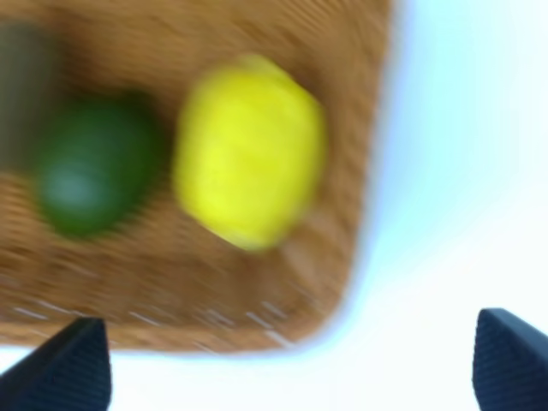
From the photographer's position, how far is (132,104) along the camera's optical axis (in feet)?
0.945

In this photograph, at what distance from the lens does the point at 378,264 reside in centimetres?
32.7

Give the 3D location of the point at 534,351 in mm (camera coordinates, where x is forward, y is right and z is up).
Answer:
(99, 49, -27)

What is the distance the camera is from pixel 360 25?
271mm

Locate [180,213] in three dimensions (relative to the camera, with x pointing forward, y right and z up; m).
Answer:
(0.313, -0.057, -0.004)

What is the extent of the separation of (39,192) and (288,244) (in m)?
0.139

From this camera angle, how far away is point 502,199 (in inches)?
13.00

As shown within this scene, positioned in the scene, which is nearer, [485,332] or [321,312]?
[485,332]

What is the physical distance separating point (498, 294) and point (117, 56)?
0.274m

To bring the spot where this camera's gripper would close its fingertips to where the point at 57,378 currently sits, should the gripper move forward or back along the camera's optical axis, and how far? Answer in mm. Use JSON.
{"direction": "back", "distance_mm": 30}

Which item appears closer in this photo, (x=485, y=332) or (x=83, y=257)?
(x=485, y=332)

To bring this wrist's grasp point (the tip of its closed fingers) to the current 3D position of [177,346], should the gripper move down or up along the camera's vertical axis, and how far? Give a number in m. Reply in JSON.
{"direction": "down", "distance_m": 0.040}

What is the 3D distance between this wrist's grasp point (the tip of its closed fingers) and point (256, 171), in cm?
14.8

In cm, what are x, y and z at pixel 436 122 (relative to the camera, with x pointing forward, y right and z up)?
(33.0, 10.1, 5.2)

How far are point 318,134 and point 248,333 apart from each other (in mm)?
110

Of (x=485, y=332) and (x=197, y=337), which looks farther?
(x=197, y=337)

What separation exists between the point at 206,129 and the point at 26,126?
93 millimetres

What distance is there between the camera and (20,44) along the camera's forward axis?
26.9cm

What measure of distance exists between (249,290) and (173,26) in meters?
0.159

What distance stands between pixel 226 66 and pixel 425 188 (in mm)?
144

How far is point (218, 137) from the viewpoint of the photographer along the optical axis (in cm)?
26.0

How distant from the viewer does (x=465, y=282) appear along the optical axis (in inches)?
12.95

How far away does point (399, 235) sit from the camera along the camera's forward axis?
32.8 centimetres

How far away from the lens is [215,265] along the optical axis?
312mm

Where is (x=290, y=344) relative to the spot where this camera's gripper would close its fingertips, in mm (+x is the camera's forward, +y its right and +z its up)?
(145, 5, -40)
